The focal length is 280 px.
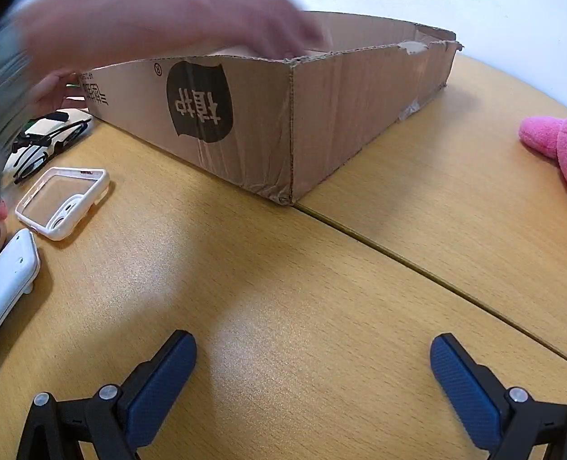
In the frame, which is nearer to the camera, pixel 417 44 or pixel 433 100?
pixel 417 44

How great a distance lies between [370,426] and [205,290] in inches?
3.73

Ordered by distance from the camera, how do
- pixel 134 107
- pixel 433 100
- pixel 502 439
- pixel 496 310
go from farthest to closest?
1. pixel 433 100
2. pixel 134 107
3. pixel 496 310
4. pixel 502 439

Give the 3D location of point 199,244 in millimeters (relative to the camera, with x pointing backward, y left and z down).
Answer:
(-146, 46, 8)

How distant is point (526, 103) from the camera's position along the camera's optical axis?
323 mm

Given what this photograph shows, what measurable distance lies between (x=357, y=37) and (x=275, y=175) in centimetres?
32.9

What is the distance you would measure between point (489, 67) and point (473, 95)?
0.411 metres

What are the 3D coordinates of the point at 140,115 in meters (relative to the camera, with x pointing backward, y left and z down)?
(-0.205, 0.127, -0.101)

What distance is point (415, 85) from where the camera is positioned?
7.85 inches

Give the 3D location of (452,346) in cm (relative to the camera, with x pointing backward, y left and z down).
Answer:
(-8.0, -6.1, 4.2)

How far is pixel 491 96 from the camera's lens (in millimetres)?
310

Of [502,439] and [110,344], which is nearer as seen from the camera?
[502,439]

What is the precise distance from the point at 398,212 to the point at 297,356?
10.0 cm

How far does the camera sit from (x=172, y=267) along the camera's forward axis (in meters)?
0.138

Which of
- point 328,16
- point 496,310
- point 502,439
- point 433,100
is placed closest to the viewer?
point 502,439

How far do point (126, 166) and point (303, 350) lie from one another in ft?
0.683

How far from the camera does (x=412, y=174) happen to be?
17.4cm

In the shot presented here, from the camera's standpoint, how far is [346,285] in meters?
0.124

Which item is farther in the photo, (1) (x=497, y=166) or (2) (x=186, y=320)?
(1) (x=497, y=166)

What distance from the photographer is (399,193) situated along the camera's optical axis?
16.2cm

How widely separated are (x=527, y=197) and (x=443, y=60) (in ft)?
0.588

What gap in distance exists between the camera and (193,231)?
0.152m

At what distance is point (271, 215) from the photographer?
156mm
